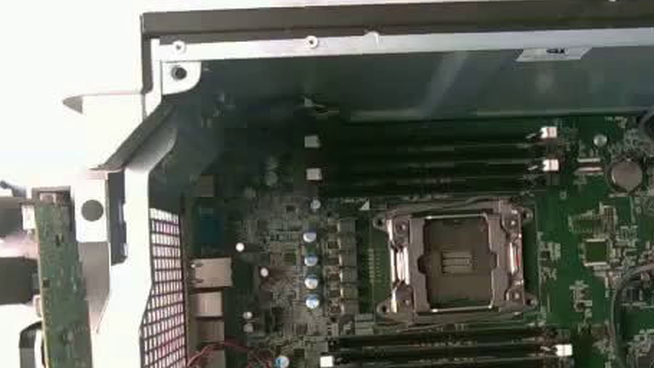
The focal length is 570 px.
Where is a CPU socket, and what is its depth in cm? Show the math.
Position in the image: (456, 250)
Opposite edges: (392, 265), (521, 258)
Apparent span = sqrt((521 - 392)^2 + (265 - 258)^2) = 129 px
Physical span ≈ 8.2 cm
Depth = focal length * physical span / apparent span = 570 * 8.2 / 129 = 36.2 cm
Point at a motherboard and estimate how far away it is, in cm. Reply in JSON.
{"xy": [411, 278], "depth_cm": 35.5}
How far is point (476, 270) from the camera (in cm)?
36.1
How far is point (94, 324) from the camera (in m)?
0.371
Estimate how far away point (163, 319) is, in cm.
28.3
